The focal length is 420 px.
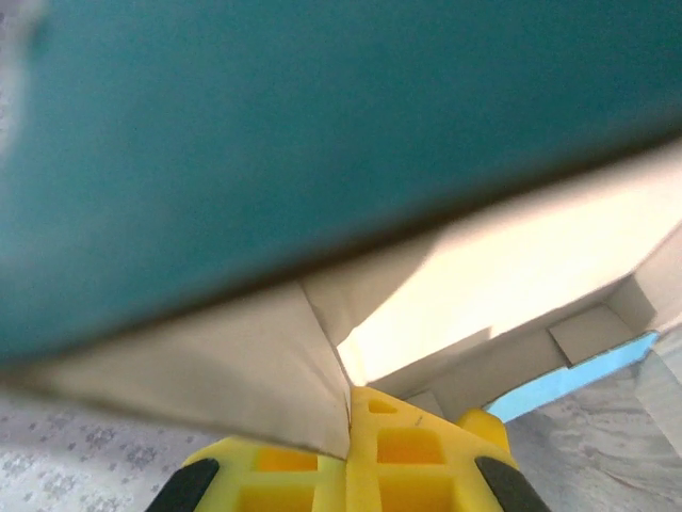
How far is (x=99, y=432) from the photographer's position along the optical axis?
0.728 metres

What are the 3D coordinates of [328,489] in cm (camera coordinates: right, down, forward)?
(-0.2, 3.2, 5.7)

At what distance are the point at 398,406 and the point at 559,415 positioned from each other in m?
0.231

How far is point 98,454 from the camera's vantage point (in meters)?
0.708

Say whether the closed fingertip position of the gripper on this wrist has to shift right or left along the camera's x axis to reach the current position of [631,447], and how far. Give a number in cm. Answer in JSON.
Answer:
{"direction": "right", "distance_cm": 14.8}

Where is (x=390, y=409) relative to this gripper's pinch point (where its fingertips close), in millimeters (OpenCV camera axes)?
(8, -5, -12)

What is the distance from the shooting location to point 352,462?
0.207ft

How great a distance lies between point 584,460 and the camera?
0.818 feet

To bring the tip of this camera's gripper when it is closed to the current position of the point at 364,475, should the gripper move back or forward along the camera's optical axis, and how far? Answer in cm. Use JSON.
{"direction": "back", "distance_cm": 3.4}

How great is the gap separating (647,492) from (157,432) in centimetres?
73.6

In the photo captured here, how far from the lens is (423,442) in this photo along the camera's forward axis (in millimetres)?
71

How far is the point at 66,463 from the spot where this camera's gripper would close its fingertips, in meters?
0.828

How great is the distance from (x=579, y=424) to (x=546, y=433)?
0.133 feet

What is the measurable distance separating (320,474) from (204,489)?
0.016 m

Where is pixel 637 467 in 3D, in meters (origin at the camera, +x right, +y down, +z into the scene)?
(0.152, 0.108, 0.212)

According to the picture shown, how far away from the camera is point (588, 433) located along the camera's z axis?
240mm

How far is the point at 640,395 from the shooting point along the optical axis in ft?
0.647

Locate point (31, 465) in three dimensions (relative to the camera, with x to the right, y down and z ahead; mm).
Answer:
(-525, 353, 696)

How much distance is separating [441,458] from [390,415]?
0.56 inches

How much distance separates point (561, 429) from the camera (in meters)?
0.264

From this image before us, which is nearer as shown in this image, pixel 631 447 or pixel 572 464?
pixel 631 447

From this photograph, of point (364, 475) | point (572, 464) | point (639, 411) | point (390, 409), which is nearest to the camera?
point (364, 475)

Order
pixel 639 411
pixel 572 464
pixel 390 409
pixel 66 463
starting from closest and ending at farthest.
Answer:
pixel 390 409 < pixel 639 411 < pixel 572 464 < pixel 66 463

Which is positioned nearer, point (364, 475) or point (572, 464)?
point (364, 475)

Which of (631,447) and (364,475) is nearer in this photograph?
(364,475)

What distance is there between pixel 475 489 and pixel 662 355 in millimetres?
174

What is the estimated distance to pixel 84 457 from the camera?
0.705 meters
